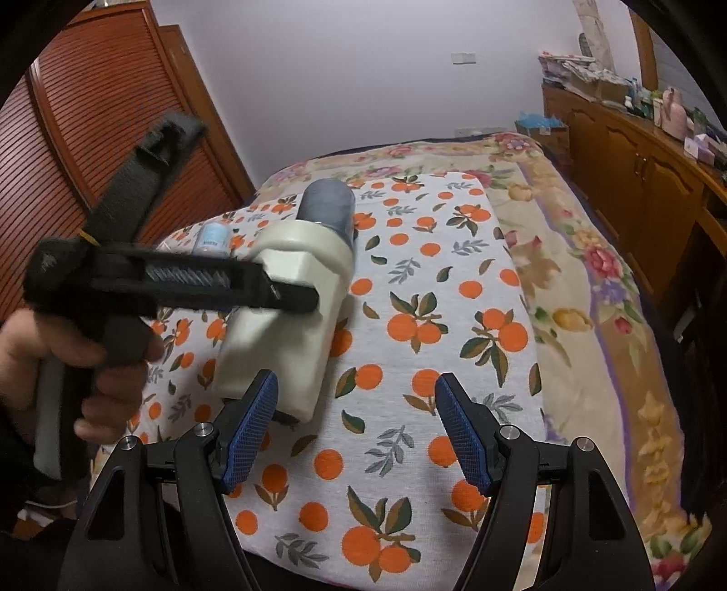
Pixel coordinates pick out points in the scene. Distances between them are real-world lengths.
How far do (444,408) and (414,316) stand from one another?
128 millimetres

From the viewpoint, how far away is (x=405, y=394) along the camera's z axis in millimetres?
184

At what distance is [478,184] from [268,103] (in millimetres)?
2200

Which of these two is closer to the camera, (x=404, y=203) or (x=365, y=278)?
(x=365, y=278)

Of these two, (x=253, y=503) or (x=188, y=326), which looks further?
(x=188, y=326)

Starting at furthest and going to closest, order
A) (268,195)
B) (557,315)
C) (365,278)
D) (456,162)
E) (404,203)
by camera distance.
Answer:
(268,195) > (456,162) > (557,315) > (404,203) > (365,278)

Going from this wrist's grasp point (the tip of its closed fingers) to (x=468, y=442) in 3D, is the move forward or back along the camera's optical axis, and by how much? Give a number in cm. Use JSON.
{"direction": "back", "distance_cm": 5.3}

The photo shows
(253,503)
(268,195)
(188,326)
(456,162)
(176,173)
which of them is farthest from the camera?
(268,195)

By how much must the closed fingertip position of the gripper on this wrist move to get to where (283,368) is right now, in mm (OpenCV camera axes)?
(-42, 1, 23)

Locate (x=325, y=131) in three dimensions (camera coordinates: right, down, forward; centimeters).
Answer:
(-24.1, -135.7, 193.6)

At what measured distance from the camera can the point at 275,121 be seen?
1885mm

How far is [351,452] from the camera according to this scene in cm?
16.6

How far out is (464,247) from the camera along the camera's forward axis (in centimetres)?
26.1

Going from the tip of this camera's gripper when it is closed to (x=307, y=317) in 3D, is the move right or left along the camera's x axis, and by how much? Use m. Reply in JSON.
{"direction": "left", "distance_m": 0.031}

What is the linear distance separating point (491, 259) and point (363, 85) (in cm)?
205.2

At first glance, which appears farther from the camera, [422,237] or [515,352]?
[422,237]

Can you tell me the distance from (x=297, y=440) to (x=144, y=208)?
0.174m

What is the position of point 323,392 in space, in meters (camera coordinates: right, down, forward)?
(-0.024, 0.068, 0.202)

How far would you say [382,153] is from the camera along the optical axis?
4.015 feet

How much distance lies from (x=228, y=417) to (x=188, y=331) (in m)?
0.268

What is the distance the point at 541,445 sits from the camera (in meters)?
0.065

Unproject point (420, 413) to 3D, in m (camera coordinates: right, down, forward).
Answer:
(0.043, 0.074, 0.171)

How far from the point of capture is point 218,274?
110mm

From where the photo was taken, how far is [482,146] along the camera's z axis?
3.423 feet

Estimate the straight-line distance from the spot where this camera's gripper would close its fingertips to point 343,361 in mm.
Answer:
88

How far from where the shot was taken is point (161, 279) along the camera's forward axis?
0.093 metres
